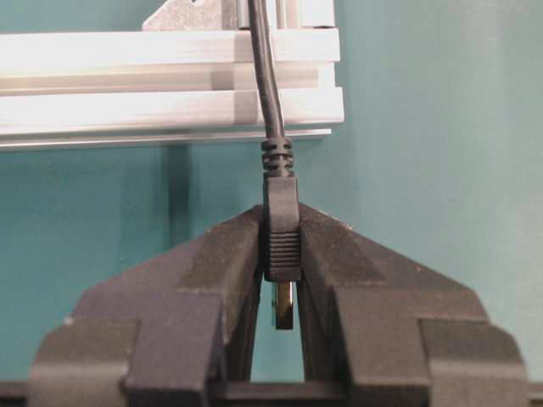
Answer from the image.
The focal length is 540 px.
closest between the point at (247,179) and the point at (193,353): the point at (193,353)
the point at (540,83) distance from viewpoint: 200 millimetres
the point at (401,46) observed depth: 195 millimetres
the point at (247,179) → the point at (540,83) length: 115 millimetres
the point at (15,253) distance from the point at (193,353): 128 millimetres
